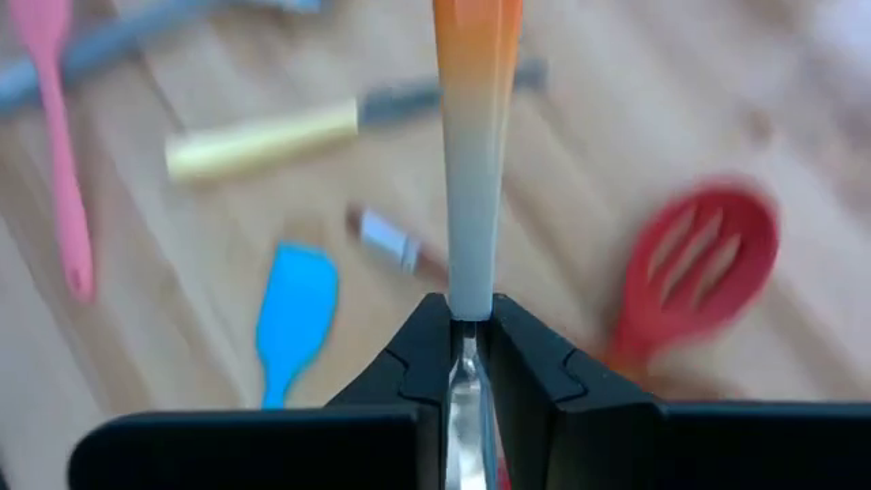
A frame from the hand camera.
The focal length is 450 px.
Query: Could you tell me how long the red slotted spoon at 694,266 is in the real world? (in millimetres)
Result: 104mm
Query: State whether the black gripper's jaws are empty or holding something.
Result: The jaws are holding a utensil with an orange and white handle.
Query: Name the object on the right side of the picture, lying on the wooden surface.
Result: It is a red slotted spoon.
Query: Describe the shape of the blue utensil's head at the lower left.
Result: Flat, rounded paddle shape
Query: How wide is the red slotted spoon at 694,266 where the fingers would close on it? (in millimetres)
Result: 55mm
